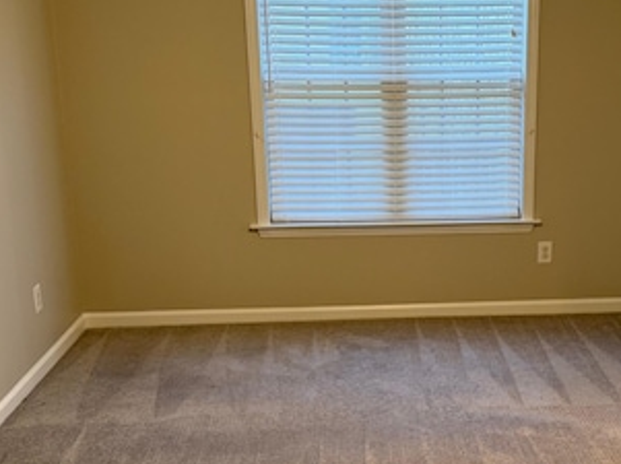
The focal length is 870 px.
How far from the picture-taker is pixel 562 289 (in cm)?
455

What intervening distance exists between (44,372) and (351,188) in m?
1.69

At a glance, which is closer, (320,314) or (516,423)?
(516,423)

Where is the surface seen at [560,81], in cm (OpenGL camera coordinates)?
(126, 77, -429)

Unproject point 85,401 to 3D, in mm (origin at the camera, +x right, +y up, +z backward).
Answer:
(-920, -707, -3759)

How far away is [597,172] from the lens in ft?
14.4

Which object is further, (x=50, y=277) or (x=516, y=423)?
(x=50, y=277)

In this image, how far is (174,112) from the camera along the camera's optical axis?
14.6 ft

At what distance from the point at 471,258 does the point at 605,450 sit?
1696mm

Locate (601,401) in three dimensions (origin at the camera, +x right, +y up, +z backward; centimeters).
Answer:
(120, -70, -342)

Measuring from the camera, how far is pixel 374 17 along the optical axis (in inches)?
170

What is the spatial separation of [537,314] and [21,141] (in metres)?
2.65

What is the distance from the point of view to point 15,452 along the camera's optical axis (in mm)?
3319

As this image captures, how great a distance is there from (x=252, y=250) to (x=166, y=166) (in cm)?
60

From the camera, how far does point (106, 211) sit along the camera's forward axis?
459 cm

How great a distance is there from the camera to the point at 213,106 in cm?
444

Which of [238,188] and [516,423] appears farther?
[238,188]

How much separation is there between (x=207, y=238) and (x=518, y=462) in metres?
2.19

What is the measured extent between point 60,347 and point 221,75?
152 centimetres

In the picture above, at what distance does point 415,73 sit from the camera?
4.37 m

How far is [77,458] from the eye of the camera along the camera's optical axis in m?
3.24
